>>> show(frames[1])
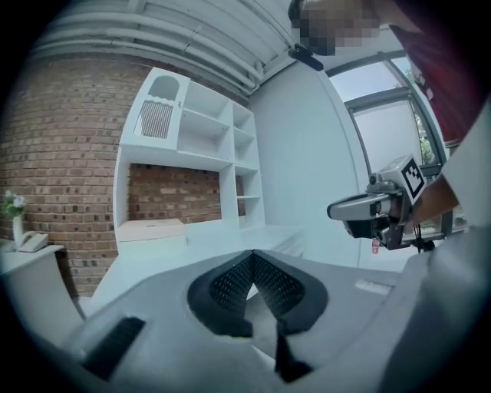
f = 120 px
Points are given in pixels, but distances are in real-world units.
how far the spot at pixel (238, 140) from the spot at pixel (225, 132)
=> About 23.0 centimeters
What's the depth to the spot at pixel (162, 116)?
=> About 56.5 centimeters
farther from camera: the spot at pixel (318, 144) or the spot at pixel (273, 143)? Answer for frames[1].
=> The spot at pixel (273, 143)
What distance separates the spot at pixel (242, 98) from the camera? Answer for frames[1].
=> About 170.1 centimeters
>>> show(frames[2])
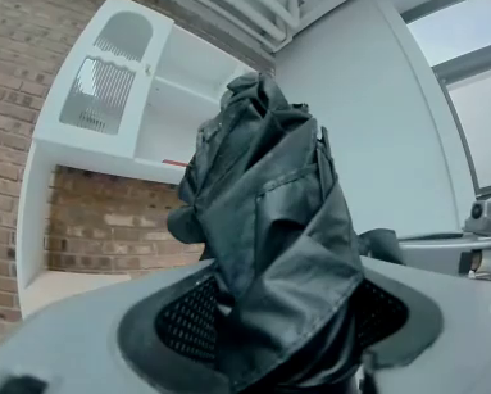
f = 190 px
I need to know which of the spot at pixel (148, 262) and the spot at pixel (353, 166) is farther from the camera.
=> The spot at pixel (353, 166)
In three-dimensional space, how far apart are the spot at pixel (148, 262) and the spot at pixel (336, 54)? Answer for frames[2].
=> About 193.0 centimeters
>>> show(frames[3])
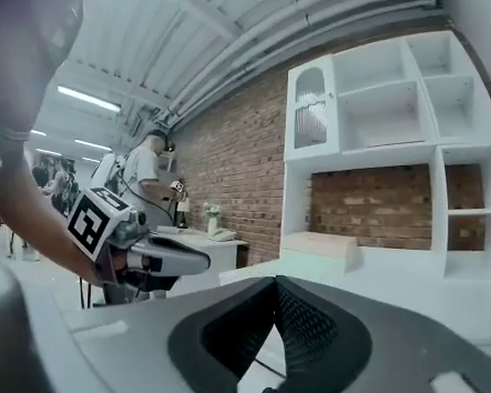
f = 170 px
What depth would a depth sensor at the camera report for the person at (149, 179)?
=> About 135.0 centimeters
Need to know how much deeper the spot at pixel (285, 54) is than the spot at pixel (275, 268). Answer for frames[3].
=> About 85.5 centimeters
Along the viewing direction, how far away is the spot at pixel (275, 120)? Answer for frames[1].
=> About 142.2 centimeters
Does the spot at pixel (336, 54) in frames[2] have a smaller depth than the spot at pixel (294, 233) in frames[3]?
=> Nope
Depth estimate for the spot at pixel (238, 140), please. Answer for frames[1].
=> About 119.9 centimeters
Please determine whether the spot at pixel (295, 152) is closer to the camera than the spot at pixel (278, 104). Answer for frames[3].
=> Yep
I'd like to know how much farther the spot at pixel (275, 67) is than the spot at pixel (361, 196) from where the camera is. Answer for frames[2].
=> About 74.1 centimeters
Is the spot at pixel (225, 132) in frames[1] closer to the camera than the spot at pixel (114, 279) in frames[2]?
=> Nope
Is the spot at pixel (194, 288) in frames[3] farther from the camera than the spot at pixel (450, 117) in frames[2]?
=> Yep
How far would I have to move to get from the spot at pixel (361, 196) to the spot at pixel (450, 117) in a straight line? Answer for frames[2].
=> About 69.0 centimeters
